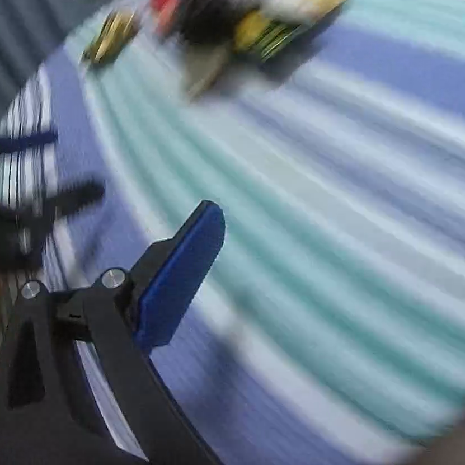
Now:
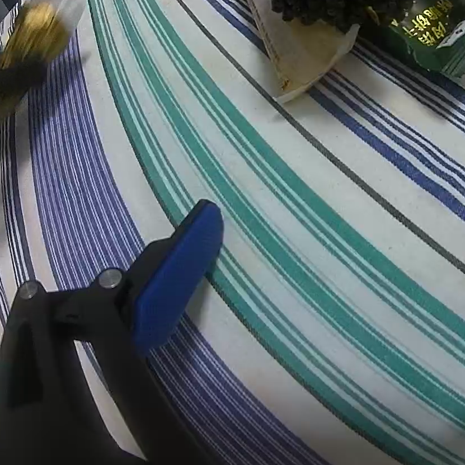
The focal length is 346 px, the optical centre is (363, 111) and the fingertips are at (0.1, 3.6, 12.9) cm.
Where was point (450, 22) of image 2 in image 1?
[289, 34]
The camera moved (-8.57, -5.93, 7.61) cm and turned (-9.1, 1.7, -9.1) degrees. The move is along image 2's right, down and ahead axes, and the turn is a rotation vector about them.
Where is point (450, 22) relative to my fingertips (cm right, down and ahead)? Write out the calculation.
Match in image 1: (289, 34)
Lens distortion: small
With the camera's turn undone = (289, 34) rotated by (9.1, -1.7, 9.1) degrees = (292, -39)
Disparity in x = 292 - 450 = -158 px
Pixels from centre = 292 - 363 = -71 px
Depth = (focal length × move right - pixels from centre × move ahead) / disparity = (346 × (-8.57) - (-71) × 7.61) / (-158) = (-2965.22 - (-540.31)) / (-158) = -2424.91 / (-158) = 15.3 cm
Right of the camera ≈ 4.1 cm
Down from the camera ≈ -4.2 cm
From the fingertips = (right, down, depth) - fingertips = (4.1, -4.2, 15.3) - (0.1, 3.6, 12.9) = (4.0, -7.8, 2.4) cm
Would closing now pinch that exact spot? no
